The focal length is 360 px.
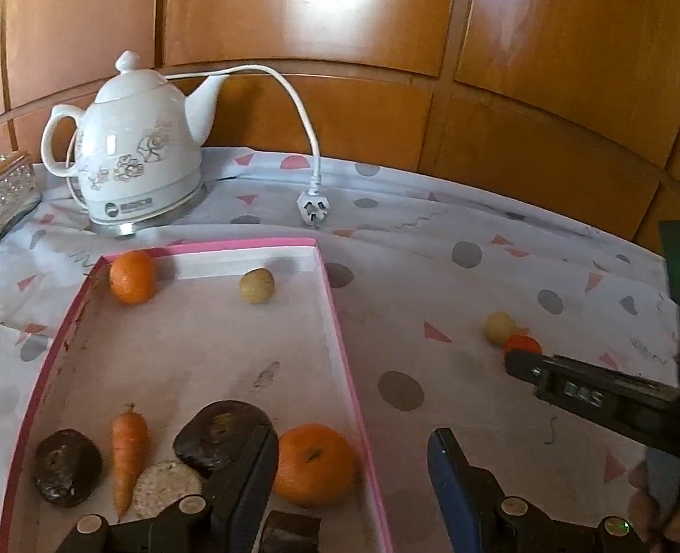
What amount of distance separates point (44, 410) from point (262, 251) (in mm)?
198

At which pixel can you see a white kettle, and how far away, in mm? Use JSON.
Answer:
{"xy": [137, 158], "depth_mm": 307}

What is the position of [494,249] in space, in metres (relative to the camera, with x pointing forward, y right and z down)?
(0.340, 0.153, -0.031)

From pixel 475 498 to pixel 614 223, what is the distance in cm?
57.6

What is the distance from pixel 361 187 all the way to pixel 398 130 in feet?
0.306

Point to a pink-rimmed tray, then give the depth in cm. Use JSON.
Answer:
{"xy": [207, 346], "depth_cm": 22.5}

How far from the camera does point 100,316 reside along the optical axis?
0.780 ft

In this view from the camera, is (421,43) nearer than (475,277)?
No

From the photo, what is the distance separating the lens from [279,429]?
182mm

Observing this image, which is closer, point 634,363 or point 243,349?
point 243,349

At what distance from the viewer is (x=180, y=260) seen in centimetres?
27.4

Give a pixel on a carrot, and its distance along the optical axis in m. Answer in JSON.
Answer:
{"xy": [127, 449], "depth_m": 0.144}

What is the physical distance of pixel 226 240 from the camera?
280 mm

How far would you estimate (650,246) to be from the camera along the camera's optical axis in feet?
1.500

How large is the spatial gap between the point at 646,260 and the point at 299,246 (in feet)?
1.806

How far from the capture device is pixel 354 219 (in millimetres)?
391

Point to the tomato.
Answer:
(522, 343)

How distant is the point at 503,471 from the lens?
0.172m

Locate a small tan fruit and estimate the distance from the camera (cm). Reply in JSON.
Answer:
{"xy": [256, 284], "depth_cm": 25.0}

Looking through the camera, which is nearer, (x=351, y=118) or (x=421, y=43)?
(x=421, y=43)

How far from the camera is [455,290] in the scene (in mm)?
307

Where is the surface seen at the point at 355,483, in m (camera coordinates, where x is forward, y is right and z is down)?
(0.155, 0.007, 0.100)
